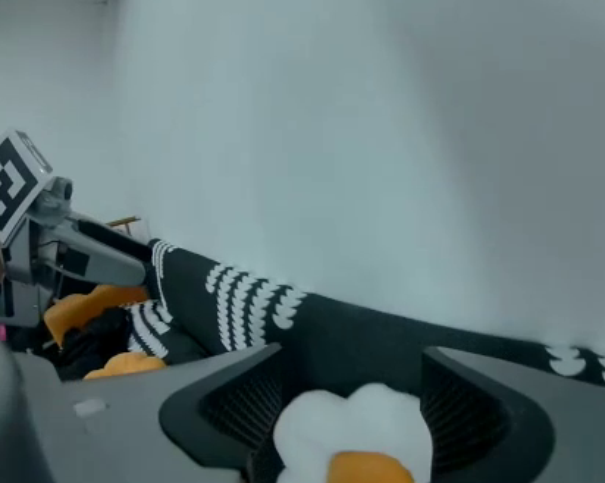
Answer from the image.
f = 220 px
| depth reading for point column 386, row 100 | 0.19 meters |
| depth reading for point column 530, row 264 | 0.14 meters |
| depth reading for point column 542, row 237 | 0.13 meters |
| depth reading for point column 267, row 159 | 0.34 meters |
